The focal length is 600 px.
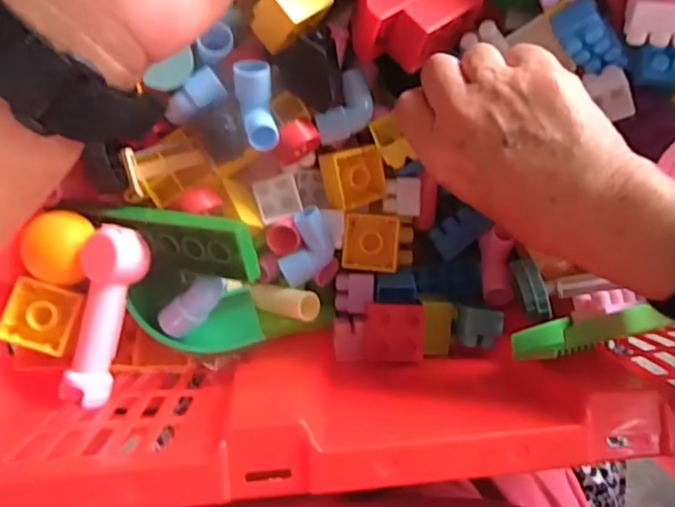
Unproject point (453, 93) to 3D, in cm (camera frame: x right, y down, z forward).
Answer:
(5.4, -7.4, 27.4)

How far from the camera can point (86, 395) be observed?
30.5cm

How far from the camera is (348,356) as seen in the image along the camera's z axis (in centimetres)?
34.9

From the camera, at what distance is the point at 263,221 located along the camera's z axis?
0.343m

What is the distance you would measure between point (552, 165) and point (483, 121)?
3.6cm

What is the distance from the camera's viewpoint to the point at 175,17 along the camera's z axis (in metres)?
0.201

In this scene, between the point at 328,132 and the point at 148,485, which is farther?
the point at 328,132

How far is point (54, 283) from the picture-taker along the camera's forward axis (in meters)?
0.314

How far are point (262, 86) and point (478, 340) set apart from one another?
0.187 m

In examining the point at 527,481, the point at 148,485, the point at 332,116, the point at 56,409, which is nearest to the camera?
the point at 148,485

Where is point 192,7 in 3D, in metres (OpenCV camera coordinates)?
(-0.048, -0.083, 0.204)

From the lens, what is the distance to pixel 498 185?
26.4cm

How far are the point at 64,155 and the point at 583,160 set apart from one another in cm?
20.3

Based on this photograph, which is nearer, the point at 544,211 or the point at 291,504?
the point at 544,211

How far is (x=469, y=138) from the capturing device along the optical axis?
265mm

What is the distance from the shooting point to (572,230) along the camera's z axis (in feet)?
0.835

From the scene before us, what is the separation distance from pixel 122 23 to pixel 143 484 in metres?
0.171

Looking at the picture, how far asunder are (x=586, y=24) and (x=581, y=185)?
4.31 inches

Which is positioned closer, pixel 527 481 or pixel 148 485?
pixel 148 485

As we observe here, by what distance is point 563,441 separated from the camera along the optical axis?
0.823 feet

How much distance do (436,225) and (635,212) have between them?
16.0cm

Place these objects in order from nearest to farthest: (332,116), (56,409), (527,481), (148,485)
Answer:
(148,485) < (56,409) < (332,116) < (527,481)

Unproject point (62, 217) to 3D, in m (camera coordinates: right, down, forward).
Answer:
(-0.139, -0.018, 0.316)
